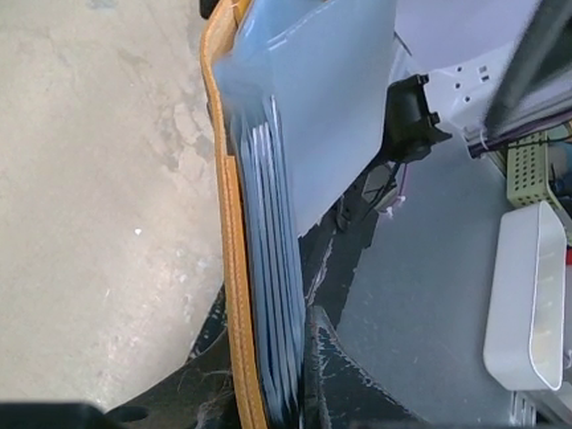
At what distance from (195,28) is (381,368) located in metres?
0.450

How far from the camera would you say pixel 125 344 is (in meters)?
0.428

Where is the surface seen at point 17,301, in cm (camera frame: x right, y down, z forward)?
(-19.6, 6.4, 38.4)

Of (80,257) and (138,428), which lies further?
(80,257)

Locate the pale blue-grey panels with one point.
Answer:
(327,95)

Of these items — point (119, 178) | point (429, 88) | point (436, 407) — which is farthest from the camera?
point (436, 407)

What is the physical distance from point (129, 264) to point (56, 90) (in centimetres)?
16.0

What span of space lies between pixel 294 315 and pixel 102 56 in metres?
0.468

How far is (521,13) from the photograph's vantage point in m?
0.777

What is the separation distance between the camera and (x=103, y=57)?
19.31 inches

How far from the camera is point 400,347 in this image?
0.652 metres

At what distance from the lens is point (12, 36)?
0.439 metres

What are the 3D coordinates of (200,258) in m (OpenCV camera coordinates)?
(-0.082, 0.043, 0.500)

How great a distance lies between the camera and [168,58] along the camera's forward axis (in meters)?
0.542

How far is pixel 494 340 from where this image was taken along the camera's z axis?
30.24 inches

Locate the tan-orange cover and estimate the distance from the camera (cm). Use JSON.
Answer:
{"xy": [231, 241], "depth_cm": 8.3}

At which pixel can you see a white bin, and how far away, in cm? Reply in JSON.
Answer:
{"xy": [526, 294], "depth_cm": 78.4}

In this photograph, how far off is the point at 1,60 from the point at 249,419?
440 mm

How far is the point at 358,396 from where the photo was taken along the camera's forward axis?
82mm

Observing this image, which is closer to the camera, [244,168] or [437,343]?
[244,168]
